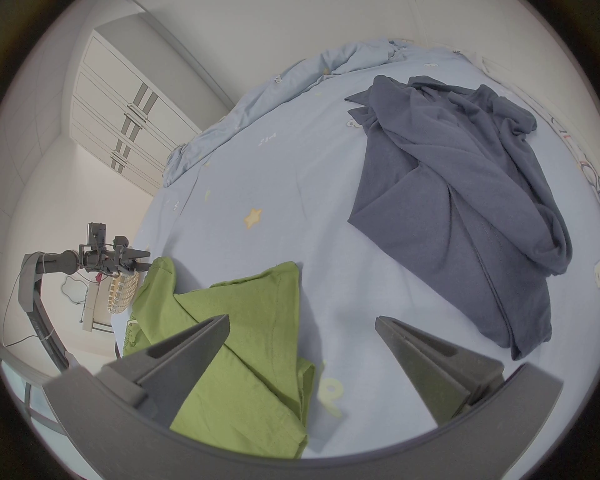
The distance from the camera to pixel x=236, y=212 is 26.2 centimeters.
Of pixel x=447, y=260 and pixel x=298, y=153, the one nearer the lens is pixel x=447, y=260.
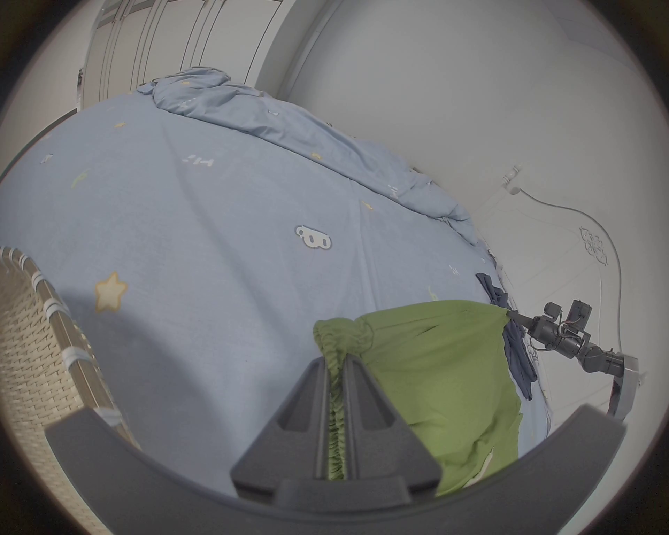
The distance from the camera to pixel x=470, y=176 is 115.5 centimeters.
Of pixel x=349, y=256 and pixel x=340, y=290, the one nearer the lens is pixel x=340, y=290.
